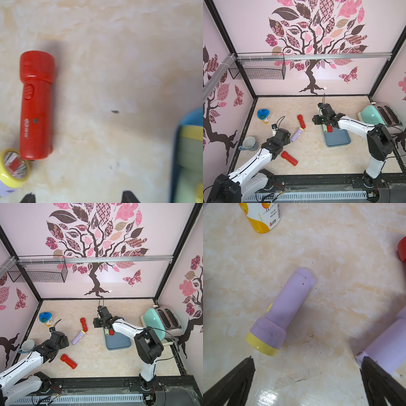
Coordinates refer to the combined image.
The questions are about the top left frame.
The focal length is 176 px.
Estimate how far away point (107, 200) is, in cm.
19.6
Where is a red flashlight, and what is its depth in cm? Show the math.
Position in the image: (35, 107)
Edge pixels: (22, 105), (51, 105)
Size in pixels = 51 − 22 = 29 px
True size ≈ 3.6 cm
Depth = focal length × true size / size in pixels = 176 × 3.6 / 29 = 21.8 cm
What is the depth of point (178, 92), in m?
0.194
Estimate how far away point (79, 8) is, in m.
0.265
